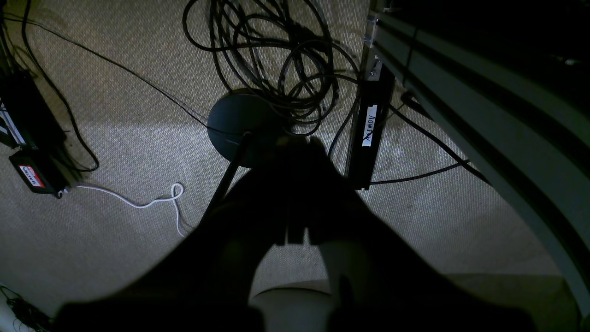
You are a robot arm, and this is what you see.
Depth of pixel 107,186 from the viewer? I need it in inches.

About 18.2 inches from the camera.

